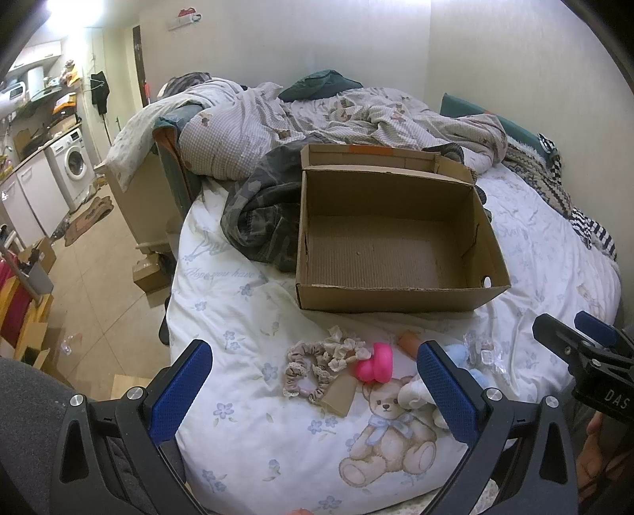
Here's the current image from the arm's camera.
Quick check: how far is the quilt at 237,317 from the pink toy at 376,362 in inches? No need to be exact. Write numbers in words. Seven inches
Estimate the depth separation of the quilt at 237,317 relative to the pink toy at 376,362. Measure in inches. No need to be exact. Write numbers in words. Three inches
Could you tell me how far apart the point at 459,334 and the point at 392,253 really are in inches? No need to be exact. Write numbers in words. Seven inches
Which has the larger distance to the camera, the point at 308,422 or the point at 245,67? The point at 245,67
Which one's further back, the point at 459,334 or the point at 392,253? The point at 392,253
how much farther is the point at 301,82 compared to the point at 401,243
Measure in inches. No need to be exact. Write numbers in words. Thirty-one inches
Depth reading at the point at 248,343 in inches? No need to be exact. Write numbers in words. Twelve inches
